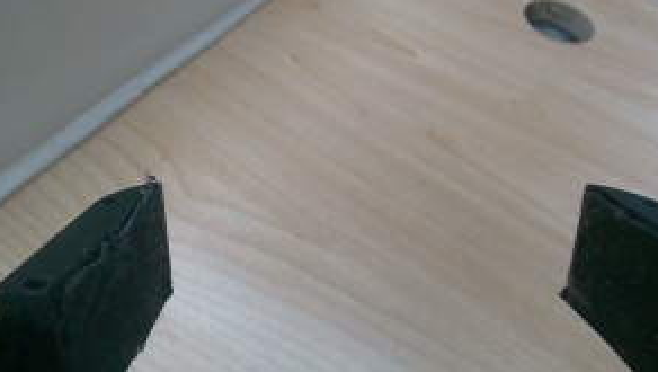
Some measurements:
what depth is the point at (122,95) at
Approximately 245 millimetres.
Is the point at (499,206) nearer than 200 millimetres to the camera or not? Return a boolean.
false
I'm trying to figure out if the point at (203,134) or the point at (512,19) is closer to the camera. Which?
That would be the point at (203,134).
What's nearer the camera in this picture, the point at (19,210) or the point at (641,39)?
The point at (19,210) is closer.
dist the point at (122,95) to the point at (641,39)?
That's roughly 339 millimetres.
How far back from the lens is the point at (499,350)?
Somewhere near 199 millimetres.
